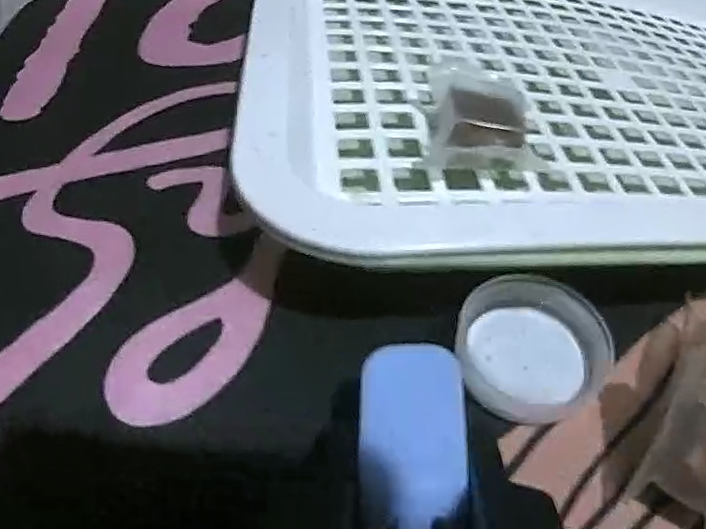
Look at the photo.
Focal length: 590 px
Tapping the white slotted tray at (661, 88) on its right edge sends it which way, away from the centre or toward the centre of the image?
toward the centre
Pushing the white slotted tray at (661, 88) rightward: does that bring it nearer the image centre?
no
